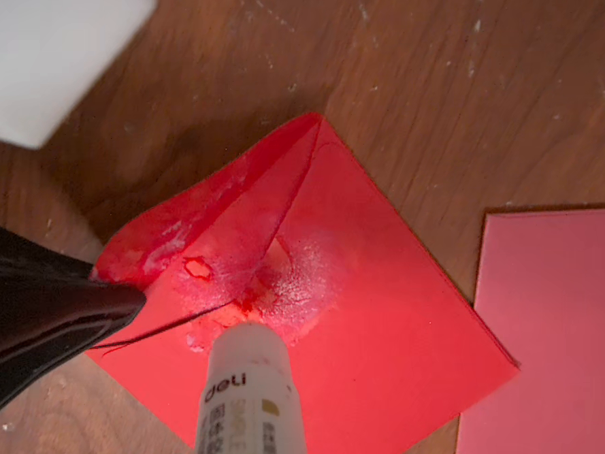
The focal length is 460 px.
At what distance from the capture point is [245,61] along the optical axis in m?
0.16

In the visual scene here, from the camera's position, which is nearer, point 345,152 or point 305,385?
point 345,152

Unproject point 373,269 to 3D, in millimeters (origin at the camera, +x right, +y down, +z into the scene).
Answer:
(26, 16, 178)

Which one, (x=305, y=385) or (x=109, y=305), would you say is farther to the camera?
(x=305, y=385)

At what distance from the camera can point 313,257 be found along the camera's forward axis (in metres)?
0.18

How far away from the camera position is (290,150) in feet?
0.54

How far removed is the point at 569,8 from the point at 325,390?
5.96 inches

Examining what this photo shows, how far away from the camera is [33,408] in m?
0.20

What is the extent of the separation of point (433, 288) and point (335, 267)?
0.124ft

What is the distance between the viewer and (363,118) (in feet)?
0.55

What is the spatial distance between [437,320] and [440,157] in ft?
0.19

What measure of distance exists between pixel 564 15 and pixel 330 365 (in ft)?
0.46

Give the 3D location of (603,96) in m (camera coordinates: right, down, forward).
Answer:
(0.098, -0.039, 0.165)

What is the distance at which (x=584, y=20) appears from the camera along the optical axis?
160 millimetres

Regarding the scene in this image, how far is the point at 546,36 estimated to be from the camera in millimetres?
161

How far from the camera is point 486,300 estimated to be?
18.1cm

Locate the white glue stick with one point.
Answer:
(248, 421)

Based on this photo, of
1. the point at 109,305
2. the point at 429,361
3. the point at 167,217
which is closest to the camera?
the point at 109,305
